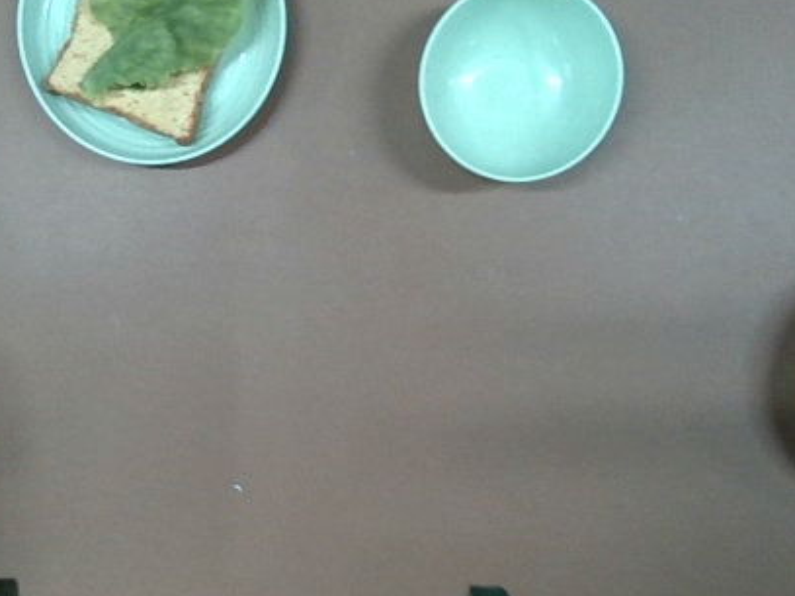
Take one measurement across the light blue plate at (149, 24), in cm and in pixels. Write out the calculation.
Actual span ~ 19.9 cm
Edge pixels: (18, 24), (286, 24)
Apparent span = 286 - 18 = 268 px
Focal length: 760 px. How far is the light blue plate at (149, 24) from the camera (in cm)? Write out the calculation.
Distance from the camera = focal length * actual span / apparent span = 760 * 19.9 / 268 = 56.4 cm
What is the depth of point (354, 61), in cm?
56.4
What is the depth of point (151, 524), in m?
0.62
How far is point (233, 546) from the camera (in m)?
0.62
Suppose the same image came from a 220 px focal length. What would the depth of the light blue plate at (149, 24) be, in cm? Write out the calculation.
Distance from the camera = focal length * actual span / apparent span = 220 * 19.9 / 268 = 16.3 cm
